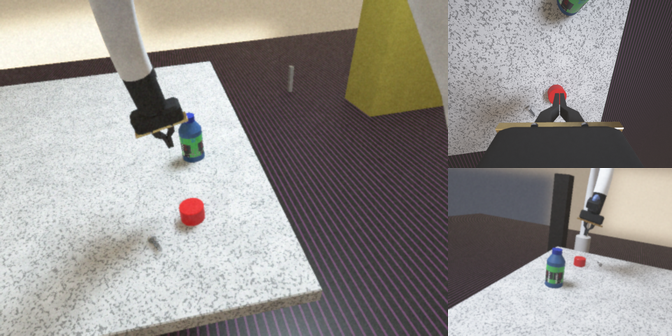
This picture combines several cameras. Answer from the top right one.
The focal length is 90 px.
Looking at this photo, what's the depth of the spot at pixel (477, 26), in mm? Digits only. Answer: 176
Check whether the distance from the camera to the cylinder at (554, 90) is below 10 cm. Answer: No
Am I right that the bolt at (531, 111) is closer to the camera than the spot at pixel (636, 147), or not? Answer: Yes
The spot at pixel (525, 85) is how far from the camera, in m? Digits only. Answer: 0.232
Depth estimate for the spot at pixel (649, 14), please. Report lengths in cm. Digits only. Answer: 98.0
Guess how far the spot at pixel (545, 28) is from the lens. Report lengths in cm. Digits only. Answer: 19.9
